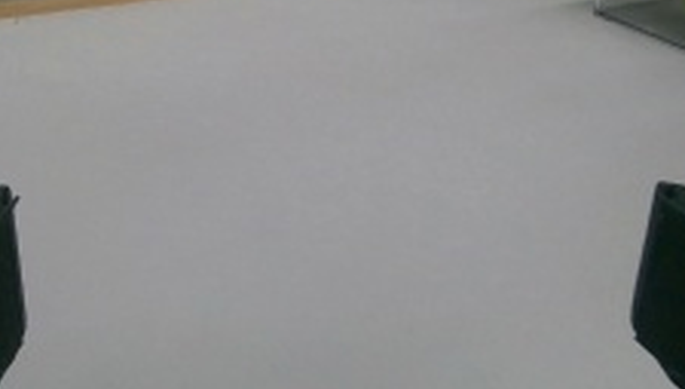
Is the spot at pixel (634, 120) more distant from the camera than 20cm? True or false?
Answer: True.
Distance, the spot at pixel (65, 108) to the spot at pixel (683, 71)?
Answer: 34cm.
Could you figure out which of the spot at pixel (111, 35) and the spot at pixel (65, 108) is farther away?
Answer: The spot at pixel (111, 35).
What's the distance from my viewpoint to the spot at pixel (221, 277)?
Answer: 22cm.
